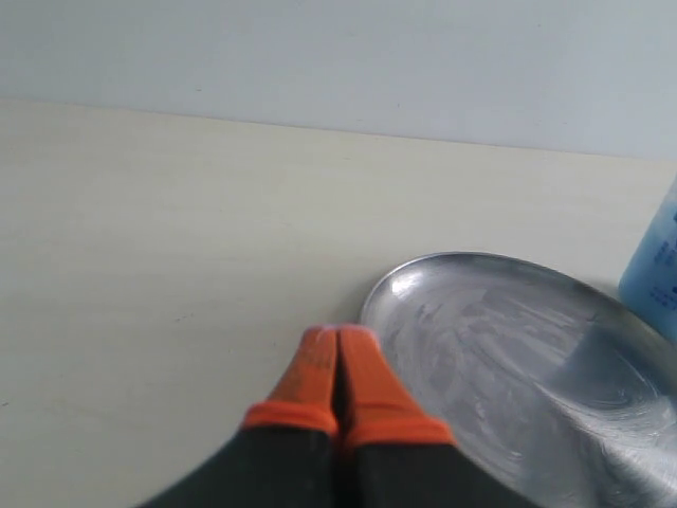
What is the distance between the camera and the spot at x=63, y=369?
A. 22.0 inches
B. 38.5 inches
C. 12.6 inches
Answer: C. 12.6 inches
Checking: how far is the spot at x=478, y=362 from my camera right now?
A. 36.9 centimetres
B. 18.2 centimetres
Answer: A. 36.9 centimetres
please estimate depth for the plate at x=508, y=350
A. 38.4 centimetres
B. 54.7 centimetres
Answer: A. 38.4 centimetres
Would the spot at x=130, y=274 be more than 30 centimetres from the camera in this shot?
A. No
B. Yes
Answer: B. Yes
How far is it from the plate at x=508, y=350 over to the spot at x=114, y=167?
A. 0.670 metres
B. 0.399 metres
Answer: B. 0.399 metres
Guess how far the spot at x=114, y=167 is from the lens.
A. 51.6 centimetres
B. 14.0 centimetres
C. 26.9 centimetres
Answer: A. 51.6 centimetres
